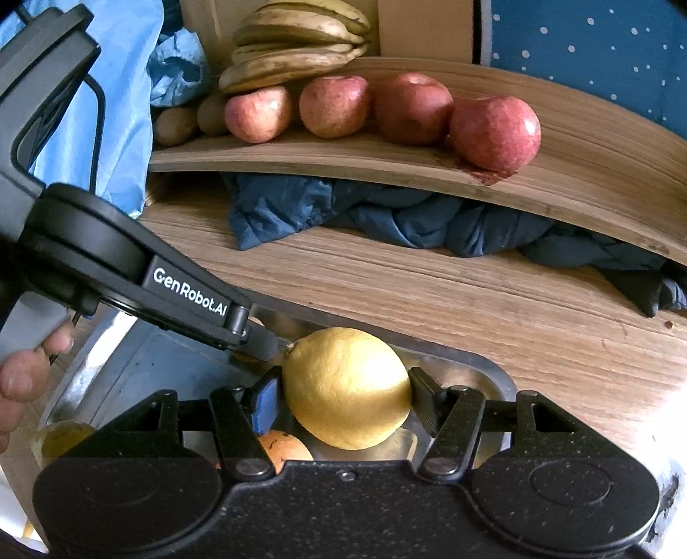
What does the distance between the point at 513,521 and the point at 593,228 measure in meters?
0.220

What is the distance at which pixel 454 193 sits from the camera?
209 mm

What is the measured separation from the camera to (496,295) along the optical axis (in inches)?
8.50

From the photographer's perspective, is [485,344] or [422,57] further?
[422,57]

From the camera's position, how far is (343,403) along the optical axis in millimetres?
115

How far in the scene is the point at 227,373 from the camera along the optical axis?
191mm

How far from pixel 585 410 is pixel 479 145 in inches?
7.31

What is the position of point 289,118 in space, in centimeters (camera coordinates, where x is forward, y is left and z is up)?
(26.3, 5.4, 16.5)

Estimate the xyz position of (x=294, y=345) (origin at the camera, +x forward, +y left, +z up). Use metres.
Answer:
(0.133, 0.022, -0.021)

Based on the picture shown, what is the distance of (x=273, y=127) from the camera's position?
256 mm

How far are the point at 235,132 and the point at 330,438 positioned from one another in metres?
0.265

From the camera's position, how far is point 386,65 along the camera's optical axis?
0.783 feet

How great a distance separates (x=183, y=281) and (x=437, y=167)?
0.643 feet

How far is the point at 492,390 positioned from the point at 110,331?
0.904ft

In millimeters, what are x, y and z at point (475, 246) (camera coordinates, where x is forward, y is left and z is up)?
(234, -100, 39)

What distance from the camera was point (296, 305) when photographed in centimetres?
20.6

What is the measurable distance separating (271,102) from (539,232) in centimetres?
24.7

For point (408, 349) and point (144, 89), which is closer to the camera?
point (408, 349)

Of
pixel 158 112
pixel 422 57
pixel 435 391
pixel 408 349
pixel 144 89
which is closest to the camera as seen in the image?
pixel 435 391

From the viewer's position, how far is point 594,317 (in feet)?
0.628

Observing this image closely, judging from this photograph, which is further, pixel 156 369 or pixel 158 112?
pixel 158 112

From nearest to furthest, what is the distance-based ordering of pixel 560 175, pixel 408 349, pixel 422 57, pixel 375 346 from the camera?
1. pixel 375 346
2. pixel 408 349
3. pixel 560 175
4. pixel 422 57

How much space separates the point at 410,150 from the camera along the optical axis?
234mm
